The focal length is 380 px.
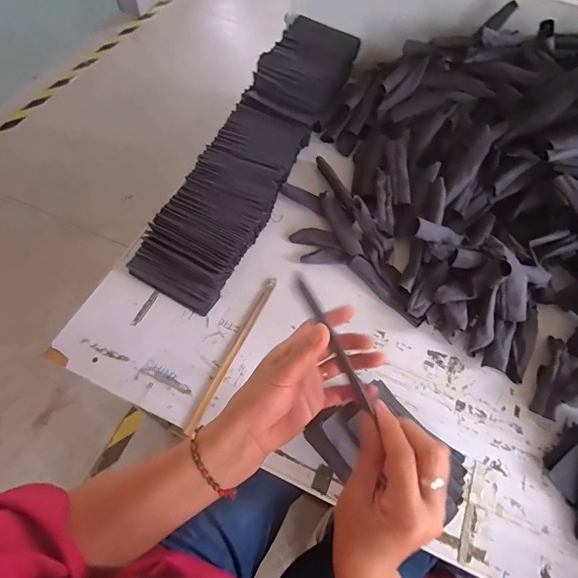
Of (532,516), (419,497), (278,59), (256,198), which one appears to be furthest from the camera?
(278,59)

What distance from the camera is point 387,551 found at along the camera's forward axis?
26.3 cm

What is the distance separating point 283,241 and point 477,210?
0.363 metres

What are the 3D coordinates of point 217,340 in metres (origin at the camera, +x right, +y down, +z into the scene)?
(-0.110, 0.079, 0.583)

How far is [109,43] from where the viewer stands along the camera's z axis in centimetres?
223.1

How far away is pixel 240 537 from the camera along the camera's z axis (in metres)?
0.538

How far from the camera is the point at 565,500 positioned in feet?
1.665

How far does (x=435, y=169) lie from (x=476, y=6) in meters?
0.346

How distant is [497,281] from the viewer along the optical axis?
0.579 m

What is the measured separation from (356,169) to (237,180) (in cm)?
24.8

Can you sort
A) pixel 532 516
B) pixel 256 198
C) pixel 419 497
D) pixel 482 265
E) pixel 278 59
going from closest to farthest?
1. pixel 419 497
2. pixel 532 516
3. pixel 482 265
4. pixel 256 198
5. pixel 278 59

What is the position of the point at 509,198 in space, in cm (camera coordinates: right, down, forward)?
(40.1, -16.4, 68.9)

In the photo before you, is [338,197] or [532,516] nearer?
[532,516]

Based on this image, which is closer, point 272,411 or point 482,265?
point 272,411

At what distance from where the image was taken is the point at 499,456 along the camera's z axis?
530 mm

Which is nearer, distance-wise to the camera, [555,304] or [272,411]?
[272,411]

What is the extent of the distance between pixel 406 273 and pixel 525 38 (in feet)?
1.716

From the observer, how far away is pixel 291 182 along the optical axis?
75.6 cm

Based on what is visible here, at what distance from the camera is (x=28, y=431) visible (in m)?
1.193

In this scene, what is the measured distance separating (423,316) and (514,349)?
0.144 m

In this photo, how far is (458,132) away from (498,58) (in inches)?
5.16

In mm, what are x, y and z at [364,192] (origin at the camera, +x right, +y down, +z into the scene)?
(139, -179, 700)

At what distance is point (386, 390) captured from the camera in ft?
1.721
